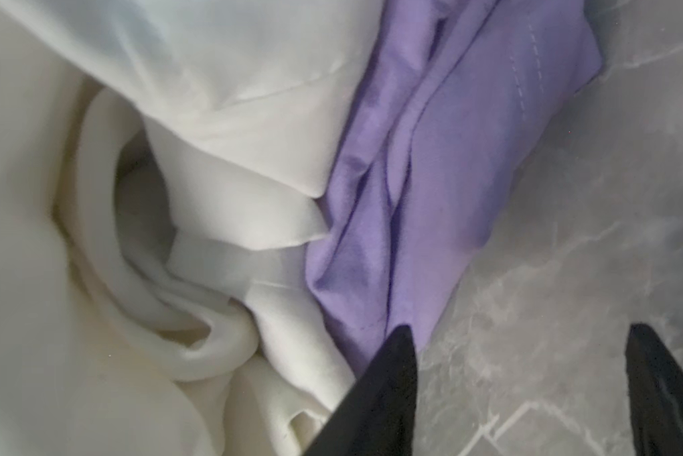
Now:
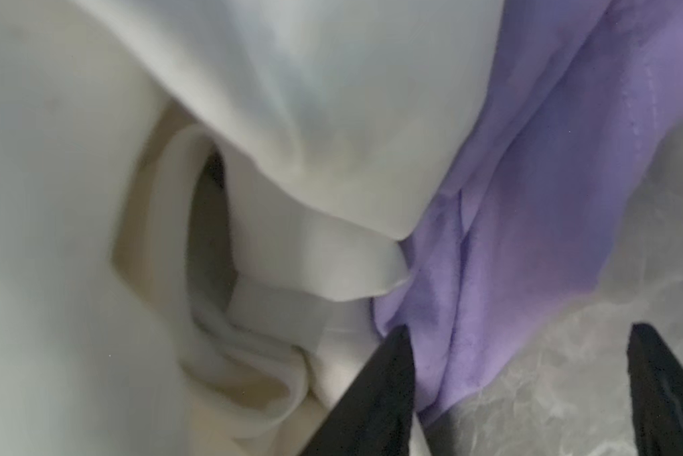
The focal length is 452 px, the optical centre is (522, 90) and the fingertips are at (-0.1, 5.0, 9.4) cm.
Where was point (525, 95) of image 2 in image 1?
[420, 62]
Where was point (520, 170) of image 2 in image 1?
[429, 136]
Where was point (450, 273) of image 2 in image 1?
[379, 239]
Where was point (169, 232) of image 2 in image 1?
[99, 180]
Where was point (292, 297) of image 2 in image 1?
[219, 248]
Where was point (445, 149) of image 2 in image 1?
[319, 100]
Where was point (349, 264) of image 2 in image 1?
[263, 215]
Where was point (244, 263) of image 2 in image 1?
[177, 218]
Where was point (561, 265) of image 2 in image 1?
[463, 223]
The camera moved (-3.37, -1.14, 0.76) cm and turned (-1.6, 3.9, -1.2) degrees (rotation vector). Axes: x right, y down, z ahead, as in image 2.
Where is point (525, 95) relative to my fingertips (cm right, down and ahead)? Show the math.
In image 1: (420, 62)
Lens distortion: small
Without the rotation = (420, 62) rotated by (1.6, -3.9, 1.2) degrees = (388, 46)
Disparity in x = 388 − 525 = -137 px
Pixels from centre = 388 − 522 = -134 px
Depth = (focal length × move right − pixels from centre × move ahead) ÷ disparity = (452 × (-3.37) − (-134) × 0.76) ÷ (-137) = (-1523.24 − (-101.84)) ÷ (-137) = -1421.4 ÷ (-137) = 10.4 cm
Right of the camera = (x − centre x) × depth ÷ focal length = (525 − 522) × 10.4 ÷ 452 = 0.1 cm
Down from the camera = (y − centre y) × depth ÷ focal length = (95 − 90) × 10.4 ÷ 452 = 0.1 cm
From the fingertips = (right, down, depth) − fingertips = (0.1, 0.1, 10.4) − (-0.1, 5.0, 9.4) = (0.2, -4.9, 1.0) cm
Would the fingertips close on that exact spot? no
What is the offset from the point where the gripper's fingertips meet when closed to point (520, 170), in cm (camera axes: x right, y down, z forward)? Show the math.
In image 1: (429, 136)
Lens distortion: small
Without the rotation = (429, 136) rotated by (1.6, -3.9, 1.2) degrees = (396, 122)
Disparity in x = 396 − 520 = -124 px
Pixels from centre = 396 − 522 = -126 px
Depth = (focal length × move right − pixels from centre × move ahead) ÷ disparity = (452 × (-3.37) − (-126) × 0.76) ÷ (-124) = (-1523.24 − (-95.76)) ÷ (-124) = -1427.48 ÷ (-124) = 11.5 cm
Right of the camera = (x − centre x) × depth ÷ focal length = (520 − 522) × 11.5 ÷ 452 = -0.1 cm
Down from the camera = (y − centre y) × depth ÷ focal length = (170 − 90) × 11.5 ÷ 452 = 2.0 cm
From the fingertips = (right, down, depth) − fingertips = (-0.1, 2.0, 11.5) − (-0.1, 5.0, 9.4) = (0.0, -3.0, 2.1) cm
Would the fingertips close on that exact spot? no
